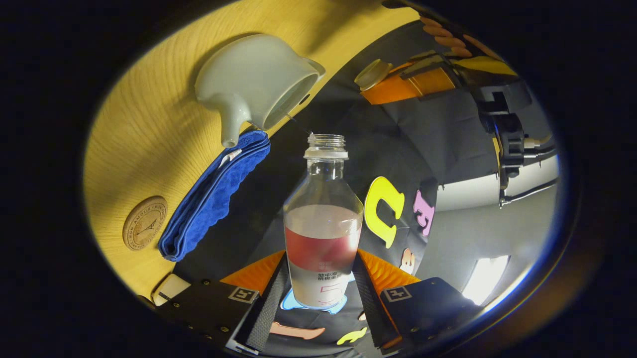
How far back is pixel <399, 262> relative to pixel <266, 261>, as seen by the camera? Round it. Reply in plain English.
Measured from the camera, pixel <399, 262> sits behind pixel <266, 261> by 65 cm.
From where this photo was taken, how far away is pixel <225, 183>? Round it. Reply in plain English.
The distance from the camera to pixel <225, 183> comes out to 25 cm.
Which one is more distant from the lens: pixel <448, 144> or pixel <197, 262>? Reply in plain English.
Between pixel <197, 262> and pixel <448, 144>, the one that lies farther from the camera is pixel <448, 144>.
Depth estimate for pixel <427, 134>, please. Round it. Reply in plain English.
The camera is separated from pixel <427, 134> by 72 cm.
